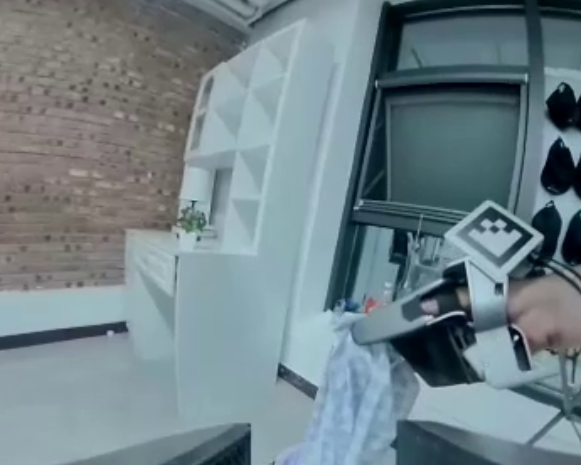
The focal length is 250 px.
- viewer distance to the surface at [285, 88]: 1111 mm.
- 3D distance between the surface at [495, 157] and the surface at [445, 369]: 1427 mm.
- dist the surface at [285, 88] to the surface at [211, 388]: 1370 mm.
